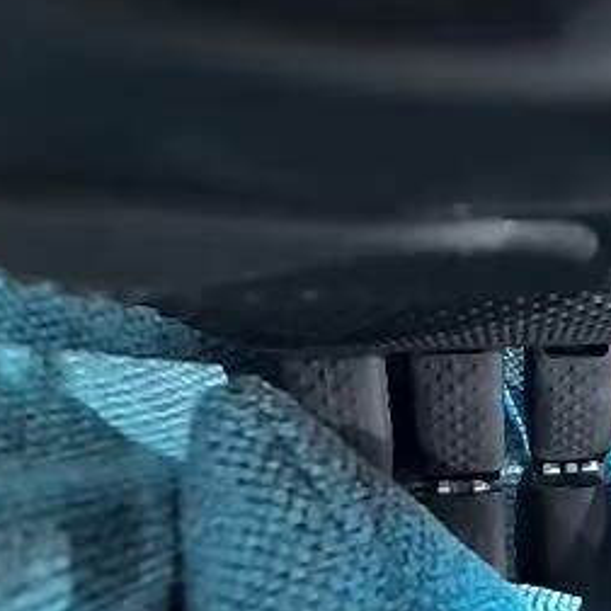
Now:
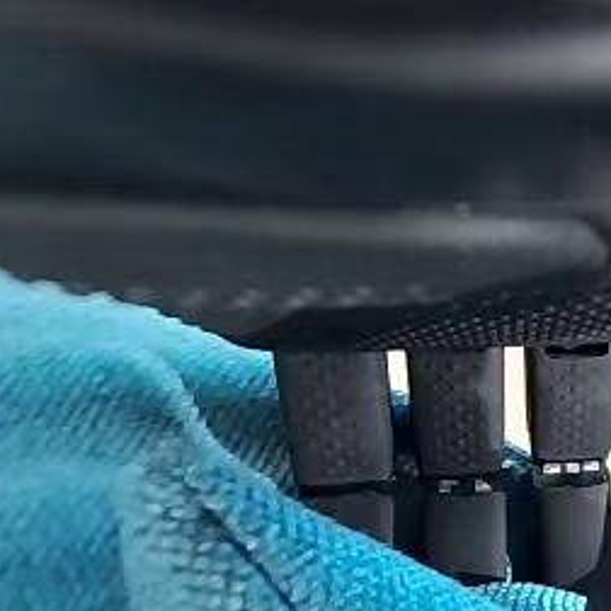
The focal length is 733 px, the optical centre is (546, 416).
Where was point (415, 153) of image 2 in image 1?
on the gripper
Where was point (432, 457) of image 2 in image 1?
moved
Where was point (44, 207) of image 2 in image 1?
on the gripper
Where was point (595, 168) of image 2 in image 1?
on the gripper
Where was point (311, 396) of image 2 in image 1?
on the gripper
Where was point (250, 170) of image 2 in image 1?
on the gripper
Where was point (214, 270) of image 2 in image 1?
on the gripper
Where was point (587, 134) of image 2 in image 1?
on the gripper
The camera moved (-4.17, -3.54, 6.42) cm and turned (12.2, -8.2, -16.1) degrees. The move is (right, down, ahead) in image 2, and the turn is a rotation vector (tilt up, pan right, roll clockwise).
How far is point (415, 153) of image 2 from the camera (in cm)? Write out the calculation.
In image 1: it moves with the camera, so can't triangulate
Estimated depth ~ 5.2 cm
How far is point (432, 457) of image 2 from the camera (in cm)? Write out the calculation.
In image 1: it moved, so can't triangulate
Estimated depth ~ 12.3 cm
